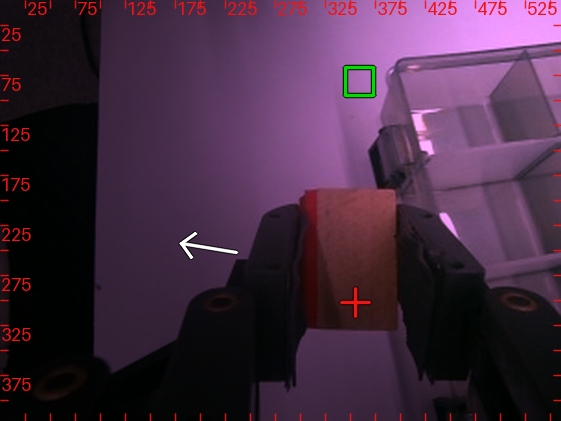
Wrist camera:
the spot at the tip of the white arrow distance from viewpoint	19.4 centimetres
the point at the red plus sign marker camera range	8.3 centimetres
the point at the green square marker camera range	22.1 centimetres
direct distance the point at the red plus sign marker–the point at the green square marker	16.8 centimetres
